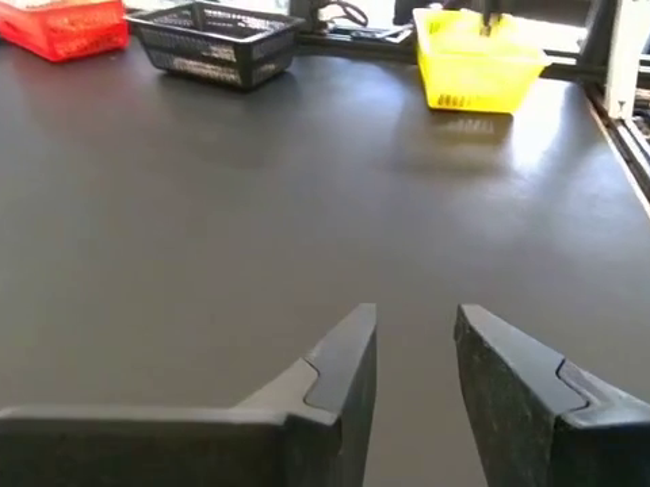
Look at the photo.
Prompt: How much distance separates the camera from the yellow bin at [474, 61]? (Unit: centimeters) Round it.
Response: roughly 39 centimeters

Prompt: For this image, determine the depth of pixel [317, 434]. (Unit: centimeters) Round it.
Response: roughly 5 centimeters

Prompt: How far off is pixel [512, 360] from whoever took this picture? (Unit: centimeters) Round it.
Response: roughly 7 centimeters

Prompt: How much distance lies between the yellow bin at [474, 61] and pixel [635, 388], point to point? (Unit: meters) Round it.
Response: roughly 0.31 meters

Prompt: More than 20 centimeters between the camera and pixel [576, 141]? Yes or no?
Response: yes

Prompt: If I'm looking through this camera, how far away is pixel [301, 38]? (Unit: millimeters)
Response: roughly 568 millimeters

